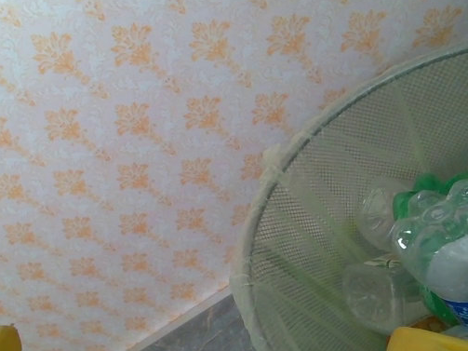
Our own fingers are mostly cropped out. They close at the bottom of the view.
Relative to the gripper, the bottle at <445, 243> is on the right.
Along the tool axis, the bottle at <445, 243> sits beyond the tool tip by 11.6 cm.
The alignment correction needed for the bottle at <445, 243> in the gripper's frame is 14.4 cm to the right and 4.1 cm down.
